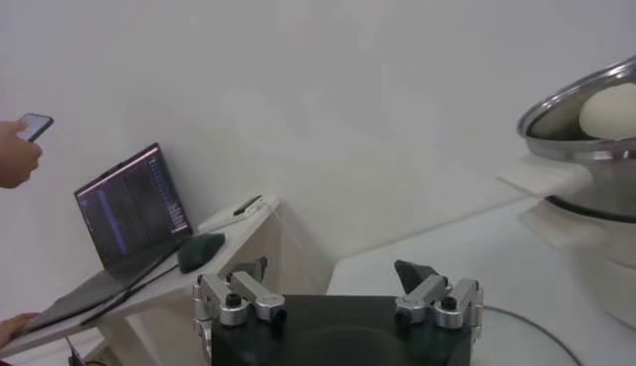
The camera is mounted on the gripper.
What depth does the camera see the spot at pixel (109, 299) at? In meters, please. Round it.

It's 0.60 metres away.

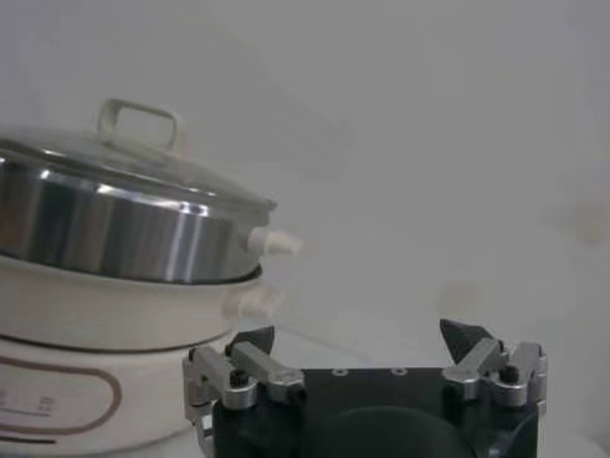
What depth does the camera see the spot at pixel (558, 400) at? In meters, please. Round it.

It's 0.62 metres away.

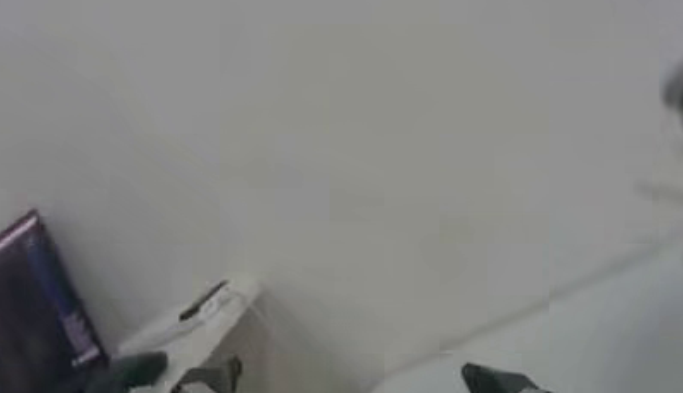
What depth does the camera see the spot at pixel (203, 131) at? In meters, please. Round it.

It's 0.76 metres away.

